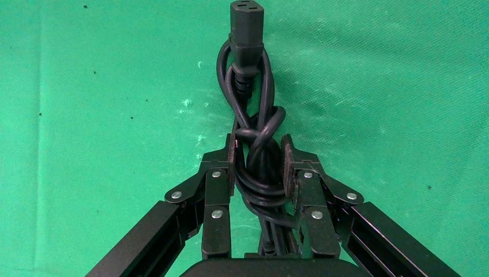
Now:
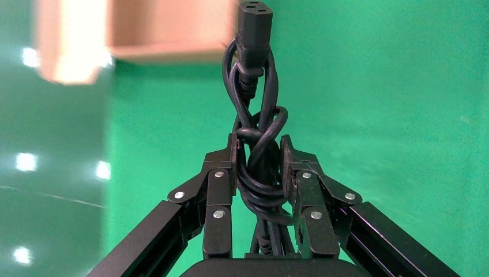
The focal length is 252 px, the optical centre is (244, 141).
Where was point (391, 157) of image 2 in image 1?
[331, 54]
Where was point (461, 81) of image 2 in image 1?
out of view
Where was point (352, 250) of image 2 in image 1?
on the gripper
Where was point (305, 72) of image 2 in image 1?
out of view
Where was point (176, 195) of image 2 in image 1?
on the gripper
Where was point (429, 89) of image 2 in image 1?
out of view
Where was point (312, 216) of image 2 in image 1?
on the gripper
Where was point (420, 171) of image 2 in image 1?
[375, 85]
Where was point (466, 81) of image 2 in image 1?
out of view
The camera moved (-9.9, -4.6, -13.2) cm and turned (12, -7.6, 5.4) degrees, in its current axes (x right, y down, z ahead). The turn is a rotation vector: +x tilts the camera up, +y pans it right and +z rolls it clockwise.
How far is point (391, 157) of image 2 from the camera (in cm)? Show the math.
Same point in image 1: (331, 54)
Lens distortion: small
With the camera's turn undone = (331, 54) rotated by (-12, 7.6, -5.4) degrees = (358, 98)
Parallax in y = 98 - 157 = -59 px
Pixels from centre = 98 - 141 = -43 px
Depth = (focal length × move down - pixels from centre × move ahead) / parallax = (252 × (-4.6) - (-43) × (-13.2)) / (-59) = (-1159.2 - 567.6) / (-59) = -1726.8 / (-59) = 29.3 cm
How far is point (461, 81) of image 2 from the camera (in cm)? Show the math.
Same point in image 1: out of view, so can't triangulate
Depth by eye ≈ 26.8 cm
